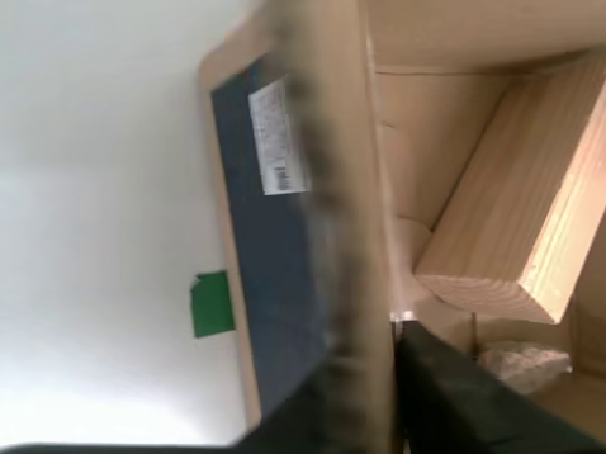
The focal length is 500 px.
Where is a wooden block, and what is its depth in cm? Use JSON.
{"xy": [510, 244], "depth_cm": 20.3}
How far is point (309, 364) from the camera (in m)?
0.15
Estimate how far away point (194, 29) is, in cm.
18.6
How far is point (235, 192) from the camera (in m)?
0.17
